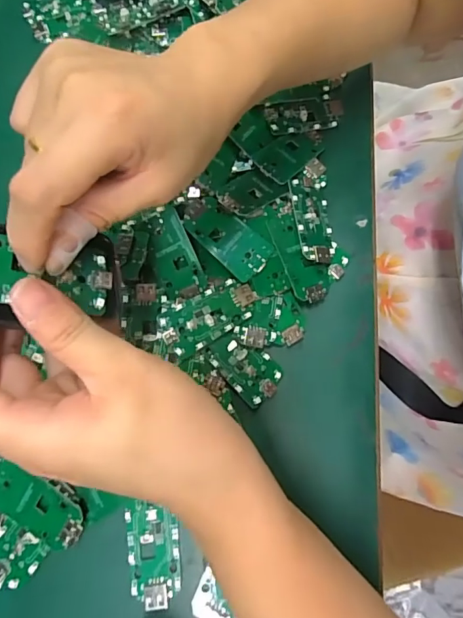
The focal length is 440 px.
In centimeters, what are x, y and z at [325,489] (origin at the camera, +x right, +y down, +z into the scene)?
(5.6, 10.3, 28.6)

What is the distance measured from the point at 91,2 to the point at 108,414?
383 millimetres

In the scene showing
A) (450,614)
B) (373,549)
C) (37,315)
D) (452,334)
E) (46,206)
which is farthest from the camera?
(450,614)

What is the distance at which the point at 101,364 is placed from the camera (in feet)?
0.56

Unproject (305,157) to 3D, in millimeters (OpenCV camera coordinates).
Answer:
(56, -116, 321)

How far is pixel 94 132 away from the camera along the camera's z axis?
143mm

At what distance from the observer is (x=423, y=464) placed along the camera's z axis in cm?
45.6

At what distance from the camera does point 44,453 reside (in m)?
0.16

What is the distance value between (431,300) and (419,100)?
0.25 m

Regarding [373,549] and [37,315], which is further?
[373,549]

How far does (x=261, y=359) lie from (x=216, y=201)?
0.359 feet

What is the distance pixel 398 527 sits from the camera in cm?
58.8

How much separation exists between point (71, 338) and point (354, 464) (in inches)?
7.92

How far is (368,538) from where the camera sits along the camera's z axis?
0.897 feet

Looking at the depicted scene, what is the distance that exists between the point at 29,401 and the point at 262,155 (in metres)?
0.23

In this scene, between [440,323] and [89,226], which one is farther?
[440,323]

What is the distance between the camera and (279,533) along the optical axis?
0.18 meters

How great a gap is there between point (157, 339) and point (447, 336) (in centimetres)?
21.2

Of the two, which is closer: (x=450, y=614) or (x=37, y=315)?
(x=37, y=315)

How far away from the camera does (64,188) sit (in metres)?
0.15

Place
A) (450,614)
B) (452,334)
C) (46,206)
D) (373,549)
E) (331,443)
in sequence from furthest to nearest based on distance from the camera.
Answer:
(450,614), (452,334), (331,443), (373,549), (46,206)

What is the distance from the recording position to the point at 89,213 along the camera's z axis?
17.6cm

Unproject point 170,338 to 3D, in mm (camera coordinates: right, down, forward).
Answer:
(-39, 15, 287)
